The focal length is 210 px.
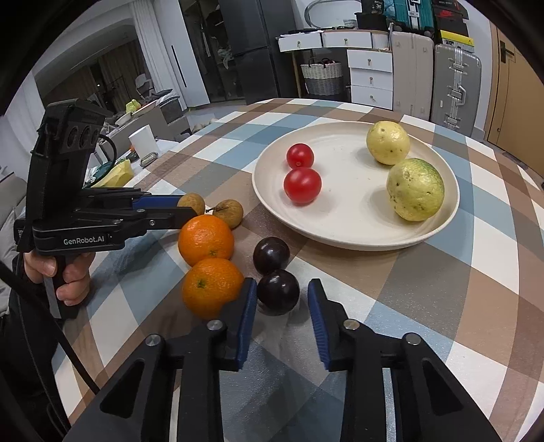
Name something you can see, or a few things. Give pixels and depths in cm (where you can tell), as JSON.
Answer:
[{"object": "white plate", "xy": [340, 235]}, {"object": "white cup", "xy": [143, 139], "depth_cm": 58.8}]

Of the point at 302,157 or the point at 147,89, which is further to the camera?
the point at 147,89

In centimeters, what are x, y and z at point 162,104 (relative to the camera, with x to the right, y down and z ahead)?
(-102.7, -112.2, 131.9)

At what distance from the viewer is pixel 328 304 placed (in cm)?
9.5

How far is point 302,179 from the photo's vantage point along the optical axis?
0.172 m

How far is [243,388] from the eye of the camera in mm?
102

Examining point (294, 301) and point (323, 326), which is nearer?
point (323, 326)

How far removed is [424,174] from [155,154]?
2.616 ft

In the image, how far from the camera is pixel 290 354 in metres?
0.115

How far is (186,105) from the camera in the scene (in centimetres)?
330.6

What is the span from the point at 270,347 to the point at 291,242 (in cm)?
8.5

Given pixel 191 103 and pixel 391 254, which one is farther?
pixel 191 103

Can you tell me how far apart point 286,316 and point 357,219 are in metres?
0.099

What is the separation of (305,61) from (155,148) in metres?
2.332

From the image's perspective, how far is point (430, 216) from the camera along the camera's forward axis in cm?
13.3

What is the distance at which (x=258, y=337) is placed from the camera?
4.91 inches

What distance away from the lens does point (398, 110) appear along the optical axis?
4.815 feet

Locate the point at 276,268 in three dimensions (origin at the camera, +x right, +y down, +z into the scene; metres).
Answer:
(-0.003, 0.023, 0.141)
